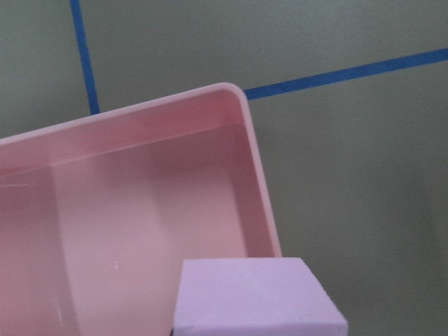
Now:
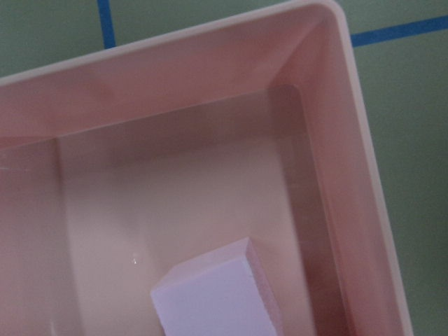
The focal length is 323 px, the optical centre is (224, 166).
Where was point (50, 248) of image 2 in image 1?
[57, 244]
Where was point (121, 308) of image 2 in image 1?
[115, 296]
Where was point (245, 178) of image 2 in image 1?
[221, 189]
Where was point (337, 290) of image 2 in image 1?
hidden
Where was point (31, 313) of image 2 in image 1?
[41, 298]
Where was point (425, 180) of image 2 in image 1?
[377, 195]
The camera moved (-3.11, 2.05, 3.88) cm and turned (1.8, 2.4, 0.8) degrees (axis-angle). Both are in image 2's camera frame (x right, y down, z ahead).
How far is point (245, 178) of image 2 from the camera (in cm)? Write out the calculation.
Match in image 1: (221, 189)
Lens distortion: small
With the camera's turn undone = (221, 189) rotated by (-1.8, -2.4, -0.8) degrees = (208, 199)
Parallax in x = 208 - 245 = -37 px
Pixels from centre = 208 - 224 = -16 px
Depth = (focal length × move right - pixels from centre × move ahead) / parallax = (323 × (-3.11) - (-16) × 3.88) / (-37) = (-1004.53 - (-62.08)) / (-37) = -942.45 / (-37) = 25.5 cm
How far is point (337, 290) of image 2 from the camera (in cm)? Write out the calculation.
Match in image 1: hidden, so can't triangulate
Estimated depth ≈ 24.3 cm
